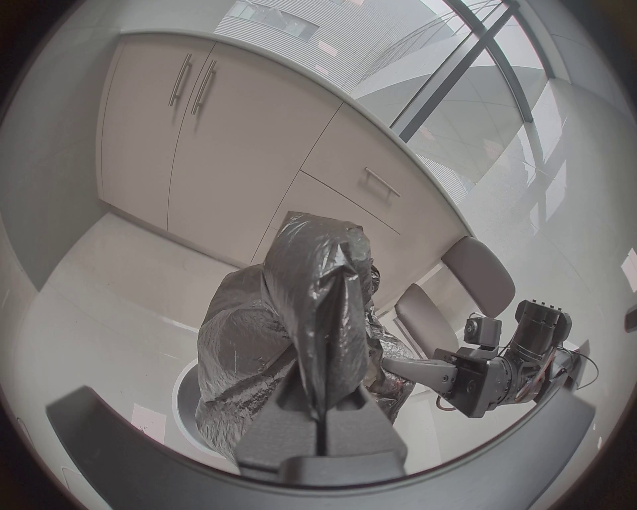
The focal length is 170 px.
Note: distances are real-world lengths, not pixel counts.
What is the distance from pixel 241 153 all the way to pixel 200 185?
0.580 ft

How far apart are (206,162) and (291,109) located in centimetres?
28.4

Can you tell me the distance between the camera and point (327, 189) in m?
0.500

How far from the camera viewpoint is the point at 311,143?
1.333 feet

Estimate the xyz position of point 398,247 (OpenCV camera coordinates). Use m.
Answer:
(0.334, -0.034, 0.677)

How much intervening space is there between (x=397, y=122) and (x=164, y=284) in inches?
53.19

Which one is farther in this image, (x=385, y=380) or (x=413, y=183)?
(x=413, y=183)

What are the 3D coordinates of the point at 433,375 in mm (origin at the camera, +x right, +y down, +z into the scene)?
(103, 107, 116)

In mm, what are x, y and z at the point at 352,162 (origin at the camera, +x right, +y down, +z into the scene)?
(96, -264, 445)

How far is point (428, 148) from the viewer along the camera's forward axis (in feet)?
2.786

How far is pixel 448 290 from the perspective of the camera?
0.911 meters

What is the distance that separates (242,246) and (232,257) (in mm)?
80

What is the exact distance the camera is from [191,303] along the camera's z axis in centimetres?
54.5

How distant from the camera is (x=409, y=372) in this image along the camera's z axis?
0.416ft

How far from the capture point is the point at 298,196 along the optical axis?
512 mm

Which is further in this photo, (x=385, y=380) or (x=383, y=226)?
(x=383, y=226)

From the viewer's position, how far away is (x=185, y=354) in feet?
1.386

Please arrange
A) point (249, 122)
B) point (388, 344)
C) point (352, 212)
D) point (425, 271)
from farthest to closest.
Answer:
point (425, 271) > point (352, 212) > point (249, 122) > point (388, 344)

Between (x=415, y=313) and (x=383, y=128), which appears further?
(x=415, y=313)

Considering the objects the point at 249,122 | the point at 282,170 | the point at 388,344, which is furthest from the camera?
the point at 282,170

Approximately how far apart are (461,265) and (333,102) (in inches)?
30.88

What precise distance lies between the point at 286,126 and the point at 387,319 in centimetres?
65.1

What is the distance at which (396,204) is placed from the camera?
21.31 inches
